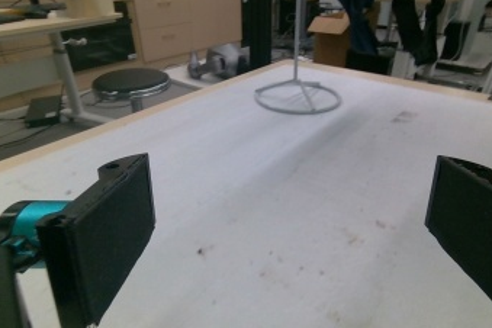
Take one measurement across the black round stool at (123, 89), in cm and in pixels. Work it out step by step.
Physical size ≈ 27.8 cm
Endpoints: (93, 89), (164, 89)
Size in pixels = 164 - 93 = 71 px
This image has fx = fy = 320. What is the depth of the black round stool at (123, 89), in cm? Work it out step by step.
Distance = focal length × physical size / size in pixels = 320 × 27.8 / 71 = 125.3 cm
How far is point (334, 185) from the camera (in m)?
0.307
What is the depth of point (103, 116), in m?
1.855
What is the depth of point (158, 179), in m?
0.317
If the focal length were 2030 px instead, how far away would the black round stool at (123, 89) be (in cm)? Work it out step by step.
Distance = focal length × physical size / size in pixels = 2030 × 27.8 / 71 = 794.8 cm
